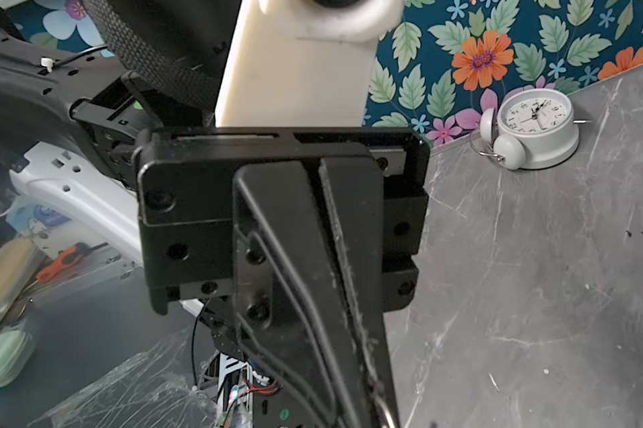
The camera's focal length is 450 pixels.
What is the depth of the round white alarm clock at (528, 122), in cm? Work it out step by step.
Real size ≈ 11.5 cm
Edge pixels: (524, 91), (536, 168)
Size in the image = √((536 − 524)² + (168 − 91)²) = 78 px
Depth = focal length × real size / size in the image = 450 × 11.5 / 78 = 66.3 cm
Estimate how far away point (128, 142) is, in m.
0.239
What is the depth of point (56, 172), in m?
0.378
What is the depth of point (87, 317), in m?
0.670
